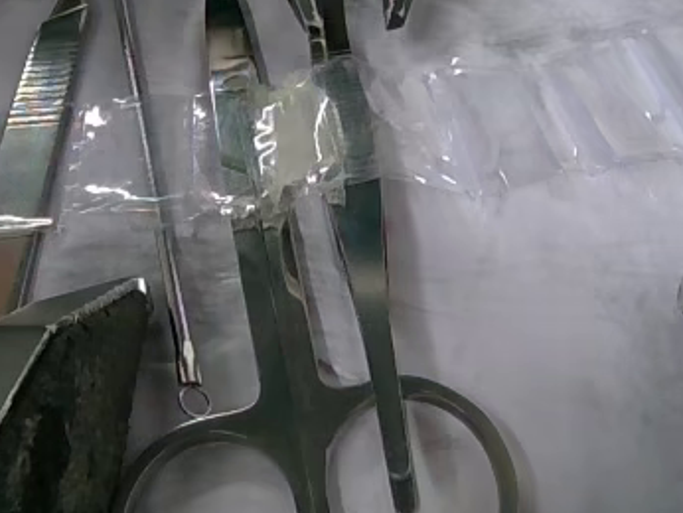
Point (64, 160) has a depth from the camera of 12.2 cm.
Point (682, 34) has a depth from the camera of 14.1 cm.
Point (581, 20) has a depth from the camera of 14.5 cm.
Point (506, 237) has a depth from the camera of 11.1 cm.
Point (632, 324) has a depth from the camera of 10.1 cm.
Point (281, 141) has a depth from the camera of 12.3 cm.
